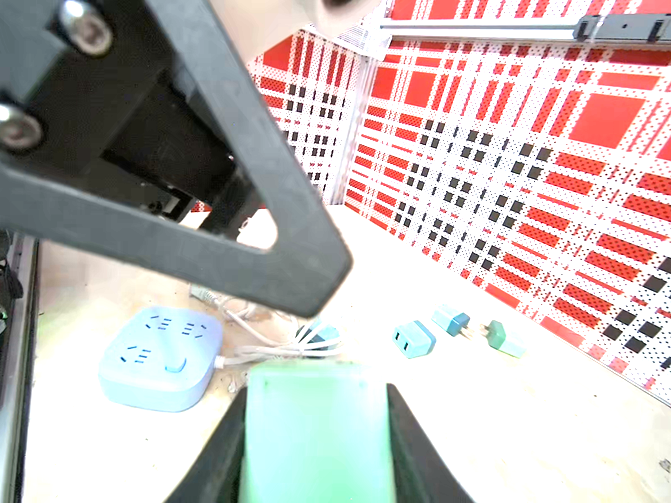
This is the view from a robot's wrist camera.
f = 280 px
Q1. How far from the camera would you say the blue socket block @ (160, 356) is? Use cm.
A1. approximately 27.0 cm

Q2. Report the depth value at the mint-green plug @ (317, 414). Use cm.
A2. approximately 7.5 cm

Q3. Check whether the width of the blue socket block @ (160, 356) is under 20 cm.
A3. yes

